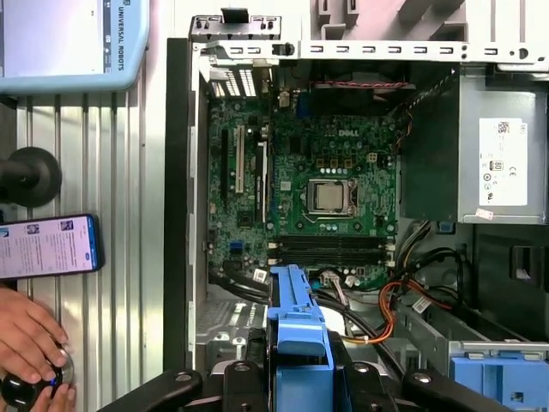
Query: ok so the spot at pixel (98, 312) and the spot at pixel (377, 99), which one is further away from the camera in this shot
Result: spot at pixel (98, 312)
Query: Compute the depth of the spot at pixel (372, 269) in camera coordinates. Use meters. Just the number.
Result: 0.442
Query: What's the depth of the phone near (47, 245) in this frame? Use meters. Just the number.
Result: 0.454
